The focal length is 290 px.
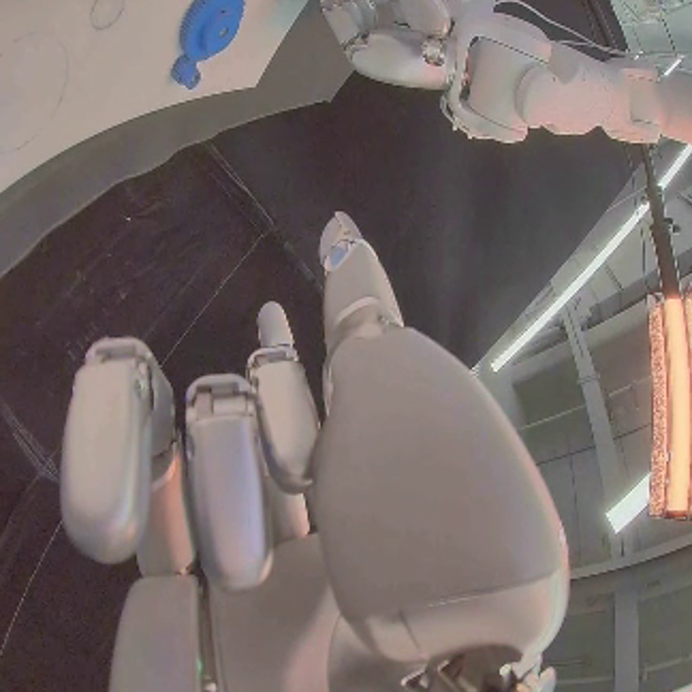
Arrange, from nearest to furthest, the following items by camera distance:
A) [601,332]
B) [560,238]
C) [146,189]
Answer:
[146,189] → [560,238] → [601,332]

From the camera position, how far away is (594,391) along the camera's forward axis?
186.1 cm

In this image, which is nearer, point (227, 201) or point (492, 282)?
point (227, 201)

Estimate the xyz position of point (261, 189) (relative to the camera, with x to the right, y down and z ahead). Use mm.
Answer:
(-282, -419, 887)

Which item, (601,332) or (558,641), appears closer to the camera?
(558,641)

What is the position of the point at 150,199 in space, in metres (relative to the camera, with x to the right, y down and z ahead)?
(-0.526, -0.317, 0.639)

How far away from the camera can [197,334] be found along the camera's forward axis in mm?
713

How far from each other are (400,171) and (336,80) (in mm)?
457

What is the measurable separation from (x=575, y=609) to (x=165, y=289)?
2.55 metres

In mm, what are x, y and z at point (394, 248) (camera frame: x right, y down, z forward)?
(191, -313, 1121)

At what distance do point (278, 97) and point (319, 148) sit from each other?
0.53 meters

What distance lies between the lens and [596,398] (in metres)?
1.82

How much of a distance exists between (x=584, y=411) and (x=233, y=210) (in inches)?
117.78

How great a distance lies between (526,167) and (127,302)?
140.7cm

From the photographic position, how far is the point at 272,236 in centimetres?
90.3

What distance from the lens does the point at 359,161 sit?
3.145ft

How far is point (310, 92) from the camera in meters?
0.54

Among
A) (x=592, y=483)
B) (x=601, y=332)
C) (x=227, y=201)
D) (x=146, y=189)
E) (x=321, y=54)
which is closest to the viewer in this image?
(x=321, y=54)

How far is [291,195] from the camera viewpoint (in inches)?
36.90

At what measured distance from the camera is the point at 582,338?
2220 millimetres

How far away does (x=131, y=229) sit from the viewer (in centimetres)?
60.0

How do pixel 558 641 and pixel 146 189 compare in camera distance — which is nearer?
pixel 146 189

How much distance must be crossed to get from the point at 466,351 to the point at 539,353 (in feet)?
6.94
